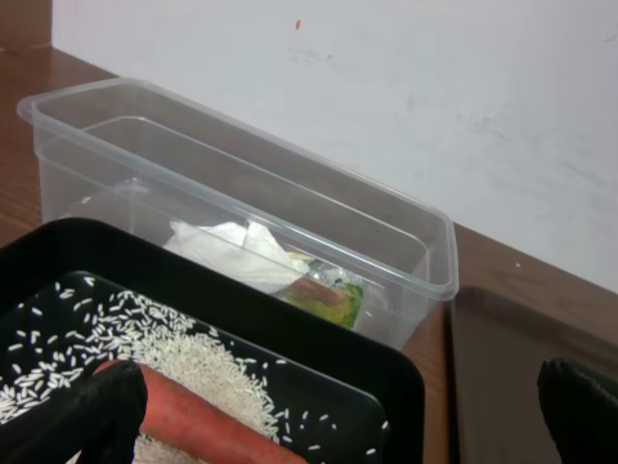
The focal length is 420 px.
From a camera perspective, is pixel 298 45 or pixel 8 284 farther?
pixel 298 45

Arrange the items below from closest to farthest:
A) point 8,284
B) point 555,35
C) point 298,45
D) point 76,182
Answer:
point 8,284
point 76,182
point 555,35
point 298,45

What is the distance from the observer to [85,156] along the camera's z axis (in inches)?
11.64

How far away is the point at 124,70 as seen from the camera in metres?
0.639

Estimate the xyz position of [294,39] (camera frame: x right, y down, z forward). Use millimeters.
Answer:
(-19, -255, 556)

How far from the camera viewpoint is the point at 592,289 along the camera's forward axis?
572mm

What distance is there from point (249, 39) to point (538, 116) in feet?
1.303

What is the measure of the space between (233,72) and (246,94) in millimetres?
34

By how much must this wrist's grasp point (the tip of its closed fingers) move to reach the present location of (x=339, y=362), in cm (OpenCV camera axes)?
(1.5, 6.0, 20.2)

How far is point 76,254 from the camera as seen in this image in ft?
1.014

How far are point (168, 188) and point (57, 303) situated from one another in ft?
0.341

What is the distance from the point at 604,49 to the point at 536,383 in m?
0.399

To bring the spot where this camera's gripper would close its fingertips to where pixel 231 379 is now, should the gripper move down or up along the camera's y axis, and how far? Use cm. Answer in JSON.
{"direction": "down", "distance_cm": 6.3}

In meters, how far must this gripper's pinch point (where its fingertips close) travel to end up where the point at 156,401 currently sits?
0.160

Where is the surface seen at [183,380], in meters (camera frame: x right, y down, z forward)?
(-0.078, 0.093, 0.268)

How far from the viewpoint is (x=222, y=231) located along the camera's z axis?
12.01 inches

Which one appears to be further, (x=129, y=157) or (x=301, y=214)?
(x=301, y=214)

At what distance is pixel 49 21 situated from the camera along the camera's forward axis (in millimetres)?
645

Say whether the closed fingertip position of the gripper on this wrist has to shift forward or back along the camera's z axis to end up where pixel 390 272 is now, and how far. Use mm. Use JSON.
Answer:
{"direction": "forward", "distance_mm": 183}

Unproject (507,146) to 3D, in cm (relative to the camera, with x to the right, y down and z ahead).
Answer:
(26.8, -11.5, 54.0)

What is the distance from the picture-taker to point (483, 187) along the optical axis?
0.573 meters

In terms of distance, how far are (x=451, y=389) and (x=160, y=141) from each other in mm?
349

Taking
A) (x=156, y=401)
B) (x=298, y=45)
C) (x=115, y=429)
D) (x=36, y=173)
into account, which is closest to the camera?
(x=115, y=429)

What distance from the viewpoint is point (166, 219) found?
0.311m

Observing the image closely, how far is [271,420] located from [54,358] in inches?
5.24

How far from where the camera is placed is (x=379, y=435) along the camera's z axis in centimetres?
27.7

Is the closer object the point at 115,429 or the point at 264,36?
the point at 115,429
